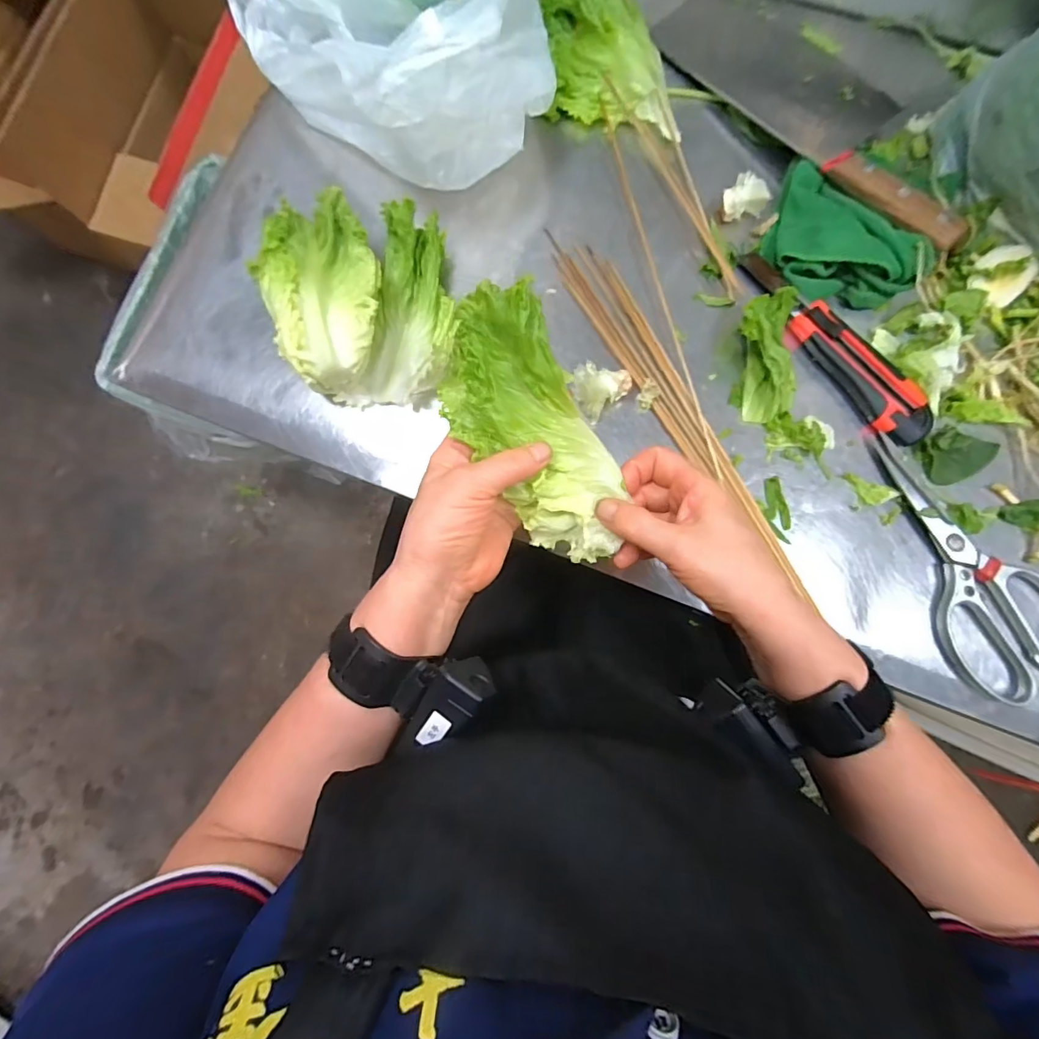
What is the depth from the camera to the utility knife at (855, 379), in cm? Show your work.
Edges: (796, 310), (924, 438)
Real span parallel to the image plane ~ 15.4 cm
Span in pixels = sqrt((924 - 796)**2 + (438 - 310)**2) = 181 px
Focal length ~ 480 px
Depth = focal length * real span / span in pixels = 480 * 15.4 / 181 = 40.8 cm
